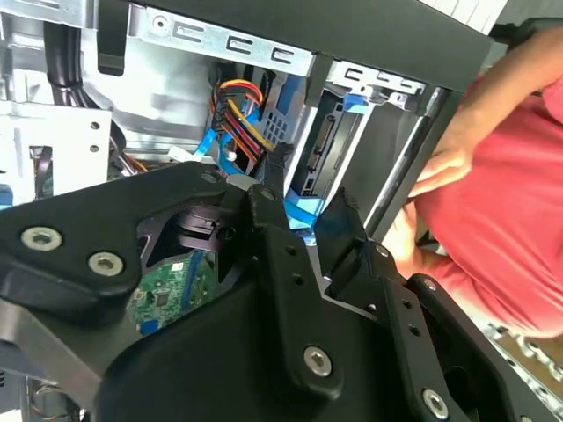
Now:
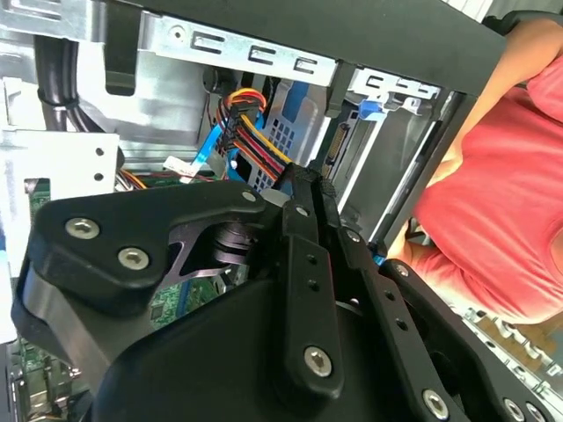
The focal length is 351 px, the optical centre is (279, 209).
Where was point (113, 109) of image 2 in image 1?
[126, 103]
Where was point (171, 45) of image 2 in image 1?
[155, 32]
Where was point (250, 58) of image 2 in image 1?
[228, 47]
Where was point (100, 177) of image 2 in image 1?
[96, 148]
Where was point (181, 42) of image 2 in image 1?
[164, 31]
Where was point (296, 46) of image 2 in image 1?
[272, 37]
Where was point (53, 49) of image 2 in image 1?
[58, 35]
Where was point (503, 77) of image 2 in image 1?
[516, 84]
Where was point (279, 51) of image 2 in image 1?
[255, 42]
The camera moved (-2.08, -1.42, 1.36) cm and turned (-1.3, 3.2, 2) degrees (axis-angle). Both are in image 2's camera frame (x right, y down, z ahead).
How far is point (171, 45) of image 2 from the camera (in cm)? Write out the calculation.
Same point in image 1: (155, 32)
Lens distortion: small
Without the rotation = (155, 32) rotated by (1.3, -3.2, -2) degrees = (124, 23)
Parallax in x = 124 - 171 = -47 px
Pixels from centre = 124 - 279 = -155 px
Depth = (focal length × move right - pixels from centre × move ahead) / parallax = (351 × (-2.08) - (-155) × 1.36) / (-47) = (-730.08 - (-210.8)) / (-47) = -519.28 / (-47) = 11.0 cm
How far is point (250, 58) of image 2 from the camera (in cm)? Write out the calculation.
Same point in image 1: (228, 47)
Lens distortion: small
Without the rotation = (228, 47) rotated by (1.3, -3.2, -2) degrees = (201, 38)
Parallax in x = 201 - 250 = -49 px
Pixels from centre = 201 - 279 = -78 px
Depth = (focal length × move right - pixels from centre × move ahead) / parallax = (351 × (-2.08) - (-78) × 1.36) / (-49) = (-730.08 - (-106.08)) / (-49) = -624 / (-49) = 12.7 cm
